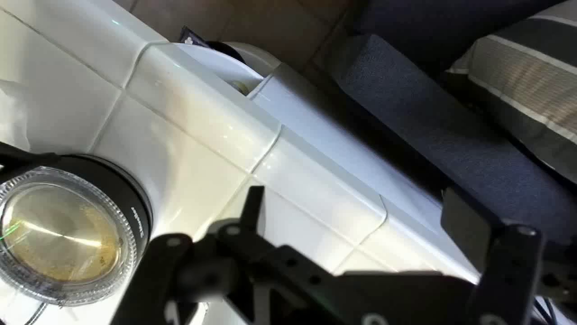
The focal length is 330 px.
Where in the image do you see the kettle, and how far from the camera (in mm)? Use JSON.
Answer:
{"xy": [65, 234], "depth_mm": 336}

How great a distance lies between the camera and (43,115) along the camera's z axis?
1.162 ft

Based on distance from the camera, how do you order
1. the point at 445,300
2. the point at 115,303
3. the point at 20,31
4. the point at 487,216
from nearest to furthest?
the point at 445,300
the point at 487,216
the point at 20,31
the point at 115,303

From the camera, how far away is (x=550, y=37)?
1.831 feet

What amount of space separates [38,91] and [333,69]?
0.544 metres

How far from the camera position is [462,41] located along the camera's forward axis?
0.766 metres

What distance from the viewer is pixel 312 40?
123.8 centimetres

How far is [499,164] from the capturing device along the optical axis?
0.680 meters

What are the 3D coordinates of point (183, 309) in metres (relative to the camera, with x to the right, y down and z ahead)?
(-0.033, 0.045, 0.103)

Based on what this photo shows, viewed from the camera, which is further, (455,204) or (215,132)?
(215,132)

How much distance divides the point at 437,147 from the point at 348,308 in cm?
69.0

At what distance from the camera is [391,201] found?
1.440 feet

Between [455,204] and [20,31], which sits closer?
[455,204]

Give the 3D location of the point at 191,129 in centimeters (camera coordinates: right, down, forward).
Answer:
(-10.6, -3.7, 35.5)

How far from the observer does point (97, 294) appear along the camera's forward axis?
1.150 feet

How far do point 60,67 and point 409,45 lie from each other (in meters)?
0.692

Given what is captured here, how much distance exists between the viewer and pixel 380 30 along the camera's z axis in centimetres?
74.5

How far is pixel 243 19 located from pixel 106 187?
1062 mm
